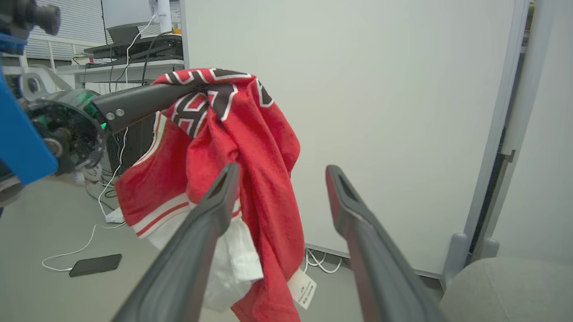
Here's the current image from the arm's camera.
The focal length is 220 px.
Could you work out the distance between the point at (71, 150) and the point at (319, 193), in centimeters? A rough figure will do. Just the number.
70

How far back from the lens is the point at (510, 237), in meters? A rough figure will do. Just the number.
0.58

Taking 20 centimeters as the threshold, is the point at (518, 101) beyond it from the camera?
Yes

